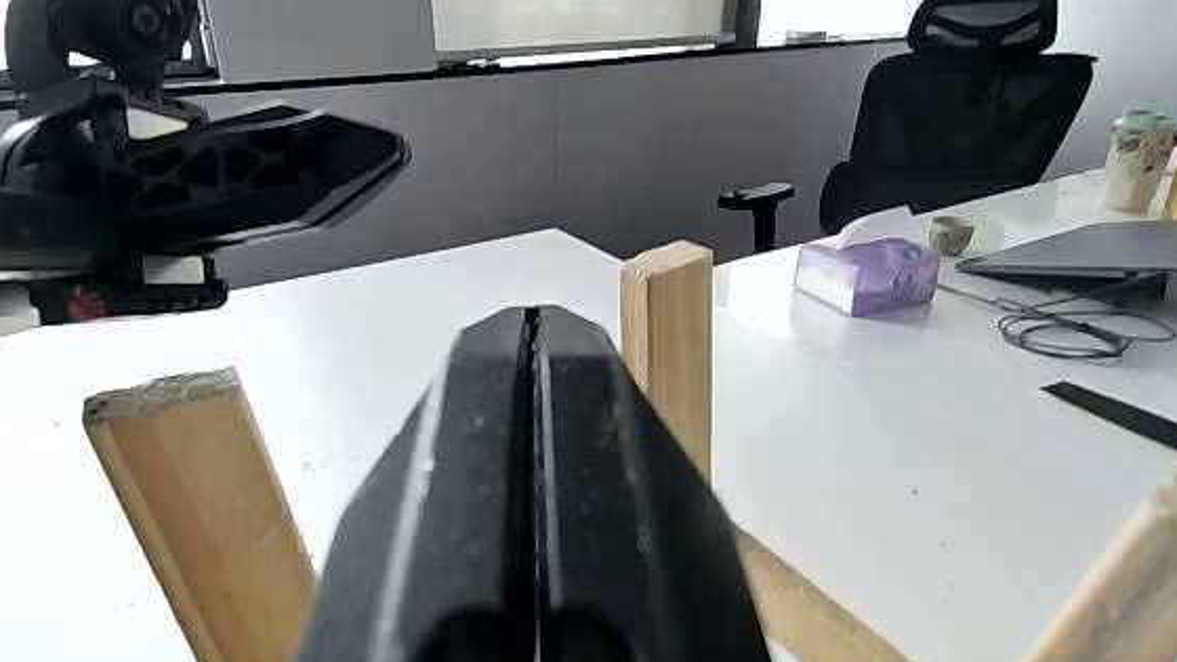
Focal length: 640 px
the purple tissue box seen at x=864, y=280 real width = 7.8 cm
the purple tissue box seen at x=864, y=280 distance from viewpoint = 70.4 cm
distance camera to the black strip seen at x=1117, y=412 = 52.4 cm
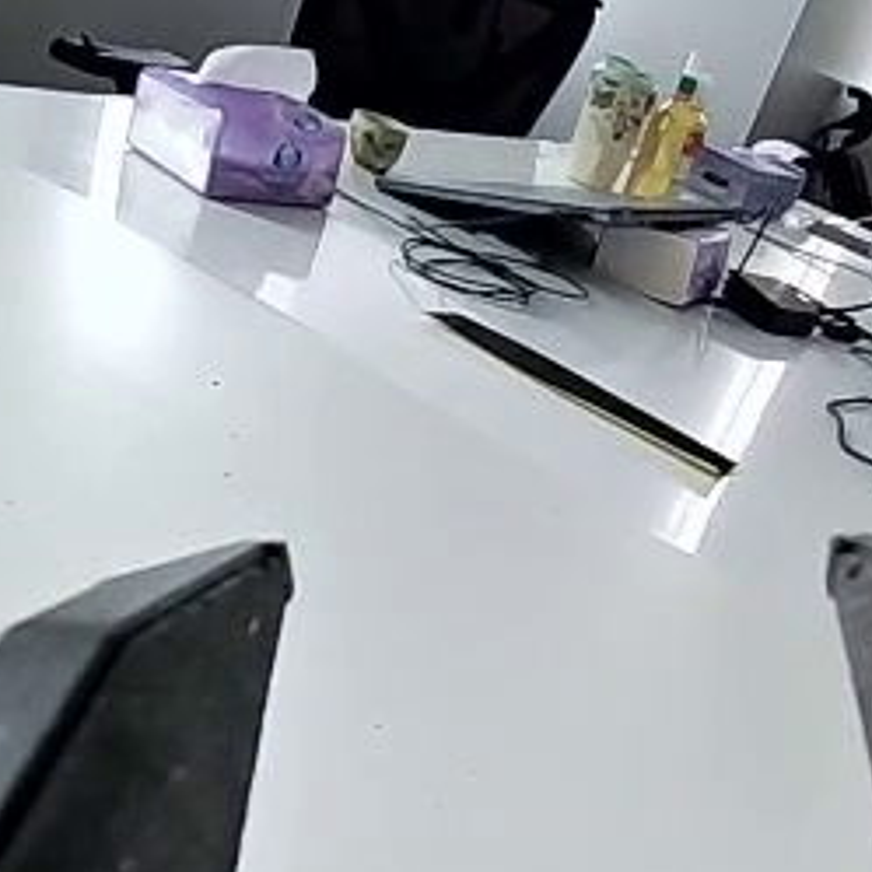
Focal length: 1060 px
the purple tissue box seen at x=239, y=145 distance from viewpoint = 72.7 cm
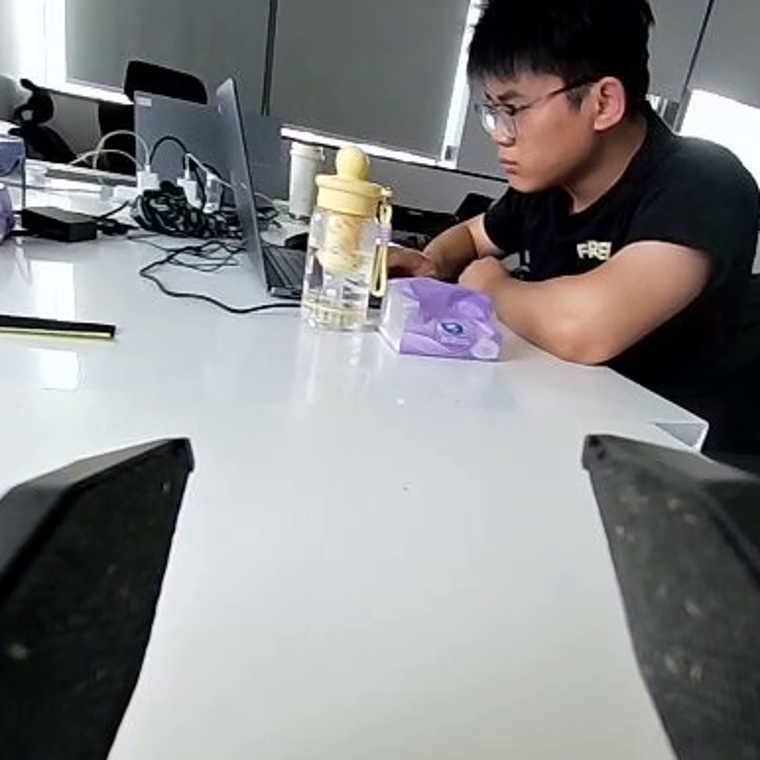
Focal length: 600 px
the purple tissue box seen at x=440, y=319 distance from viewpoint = 63.8 cm
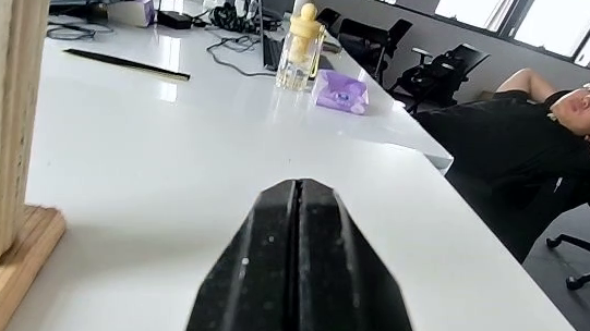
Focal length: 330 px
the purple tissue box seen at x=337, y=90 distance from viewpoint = 74.5 cm
